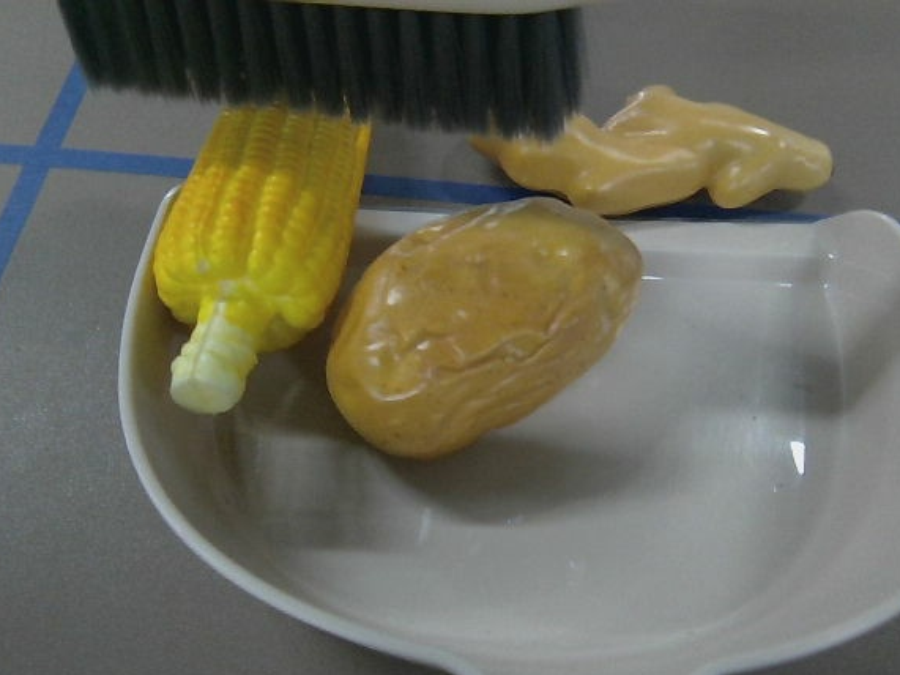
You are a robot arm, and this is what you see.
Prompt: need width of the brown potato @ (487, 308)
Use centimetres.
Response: 5.9 centimetres.

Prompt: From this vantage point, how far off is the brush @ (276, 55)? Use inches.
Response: 7.6 inches.

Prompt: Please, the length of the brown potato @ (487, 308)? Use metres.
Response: 0.092 metres.

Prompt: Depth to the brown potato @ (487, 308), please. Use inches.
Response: 7.5 inches.

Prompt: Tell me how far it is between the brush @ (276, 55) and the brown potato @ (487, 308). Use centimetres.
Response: 8.6 centimetres.

